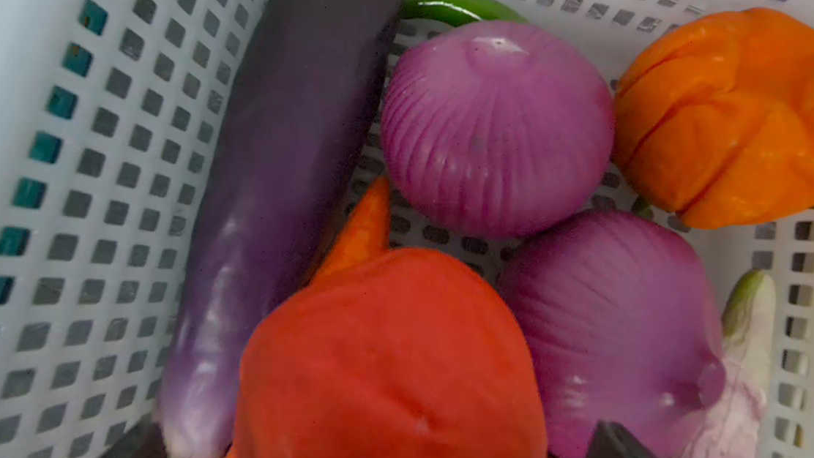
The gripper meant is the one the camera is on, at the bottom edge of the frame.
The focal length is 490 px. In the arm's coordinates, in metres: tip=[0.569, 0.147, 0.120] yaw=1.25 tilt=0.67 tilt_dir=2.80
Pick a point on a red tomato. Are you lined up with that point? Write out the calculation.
Red tomato: pixel (386, 415)
Going straight down, the gripper lands at: (364, 447)
Gap right in the picture ≈ 0.005 m
Gap up in the picture ≈ 0.005 m
Picture right, in the arm's axes = (cos(yaw), sin(yaw)) = (cos(1.25), sin(1.25)) = (0.315, 0.949)
Picture up, in the arm's axes = (-sin(yaw), cos(yaw)) = (-0.949, 0.315)
Move = gap right * picture right + gap up * picture up = 0.005 * (0.315, 0.949) + 0.005 * (-0.949, 0.315) = (-0.003, 0.006) m
Goal = tip + move = (0.569, 0.147) + (-0.003, 0.006) = (0.566, 0.153) m
Distance to move = sqrt((-0.003)^2 + 0.006^2) = 0.007 m
Lined up (within 0.02 m)? 0.007 < 0.02, so yes
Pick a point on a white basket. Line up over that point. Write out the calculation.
White basket: pixel (45, 129)
Going straight down, the gripper lands at: (364, 447)
Gap right in the picture ≈ -0.071 m
Gap up in the picture ≈ 0.062 m
Picture right, in the arm's axes = (cos(yaw), sin(yaw)) = (cos(1.25), sin(1.25)) = (0.315, 0.949)
Picture up, in the arm's axes = (-sin(yaw), cos(yaw)) = (-0.949, 0.315)
Move = gap right * picture right + gap up * picture up = -0.071 * (0.315, 0.949) + 0.062 * (-0.949, 0.315) = (-0.081, -0.048) m
Goal = tip + move = (0.569, 0.147) + (-0.081, -0.048) = (0.488, 0.099) m
Distance to move = sqrt((-0.081)^2 + (-0.048)^2) = 0.094 m
Lined up before the move (within 0.02 m)? 0.094 >= 0.02, so no
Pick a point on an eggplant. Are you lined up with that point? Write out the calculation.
Eggplant: pixel (295, 173)
Going straight down, the gripper lands at: (364, 447)
Gap right in the picture ≈ -0.021 m
Gap up in the picture ≈ 0.061 m
Picture right, in the arm's axes = (cos(yaw), sin(yaw)) = (cos(1.25), sin(1.25)) = (0.315, 0.949)
Picture up, in the arm's axes = (-sin(yaw), cos(yaw)) = (-0.949, 0.315)
Move = gap right * picture right + gap up * picture up = -0.021 * (0.315, 0.949) + 0.061 * (-0.949, 0.315) = (-0.065, -0.001) m
Goal = tip + move = (0.569, 0.147) + (-0.065, -0.001) = (0.504, 0.146) m
Distance to move = sqrt((-0.065)^2 + (-0.001)^2) = 0.065 m
Lined up (within 0.02 m)? 0.065 >= 0.02, so no
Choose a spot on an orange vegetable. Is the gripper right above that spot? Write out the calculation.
Orange vegetable: pixel (740, 119)
Going straight down, the gripper lands at: (364, 447)
Gap right in the picture ≈ 0.112 m
Gap up in the picture ≈ 0.072 m
Picture right, in the arm's axes = (cos(yaw), sin(yaw)) = (cos(1.25), sin(1.25)) = (0.315, 0.949)
Picture up, in the arm's axes = (-sin(yaw), cos(yaw)) = (-0.949, 0.315)
Move = gap right * picture right + gap up * picture up = 0.112 * (0.315, 0.949) + 0.072 * (-0.949, 0.315) = (-0.033, 0.129) m
Goal = tip + move = (0.569, 0.147) + (-0.033, 0.129) = (0.536, 0.276) m
Distance to move = sqrt((-0.033)^2 + 0.129^2) = 0.133 m
Lined up (within 0.02 m)? 0.133 >= 0.02, so no
